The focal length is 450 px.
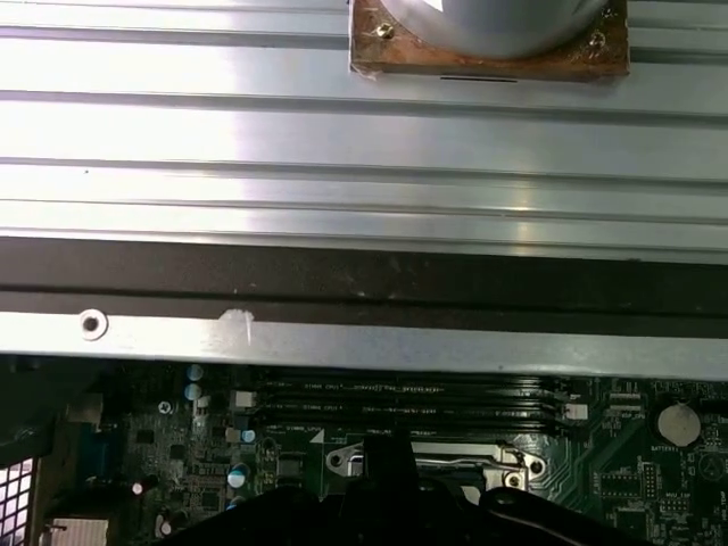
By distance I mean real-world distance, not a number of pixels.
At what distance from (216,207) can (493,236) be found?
0.156 m

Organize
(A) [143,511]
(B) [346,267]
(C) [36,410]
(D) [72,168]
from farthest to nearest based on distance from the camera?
(D) [72,168] > (A) [143,511] > (C) [36,410] > (B) [346,267]

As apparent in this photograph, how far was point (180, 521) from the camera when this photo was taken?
0.204m

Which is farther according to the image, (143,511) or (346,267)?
(143,511)

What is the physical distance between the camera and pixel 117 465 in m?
0.208

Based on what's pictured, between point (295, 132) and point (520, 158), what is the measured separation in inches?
5.08

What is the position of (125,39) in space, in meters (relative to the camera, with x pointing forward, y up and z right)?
(0.257, 0.137, -0.136)

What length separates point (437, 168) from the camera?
0.839 ft

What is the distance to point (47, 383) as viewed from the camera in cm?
14.2

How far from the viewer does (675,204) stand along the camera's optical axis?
0.257 metres

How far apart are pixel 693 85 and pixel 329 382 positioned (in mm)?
270

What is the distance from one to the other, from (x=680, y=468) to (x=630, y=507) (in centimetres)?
3.1

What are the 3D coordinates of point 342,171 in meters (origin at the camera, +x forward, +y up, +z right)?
(0.255, 0.060, -0.011)

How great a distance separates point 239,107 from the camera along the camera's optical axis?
25.6 centimetres

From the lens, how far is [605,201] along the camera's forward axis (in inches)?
10.10

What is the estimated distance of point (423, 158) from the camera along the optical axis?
256mm

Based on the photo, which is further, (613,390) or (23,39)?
(23,39)

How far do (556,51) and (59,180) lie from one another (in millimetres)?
290

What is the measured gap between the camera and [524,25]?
0.235m

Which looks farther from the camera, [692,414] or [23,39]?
[23,39]

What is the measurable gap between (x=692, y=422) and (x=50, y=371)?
0.265 metres

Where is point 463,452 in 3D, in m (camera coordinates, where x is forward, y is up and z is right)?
(0.209, -0.081, 0.047)

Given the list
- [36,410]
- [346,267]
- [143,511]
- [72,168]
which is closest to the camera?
[346,267]
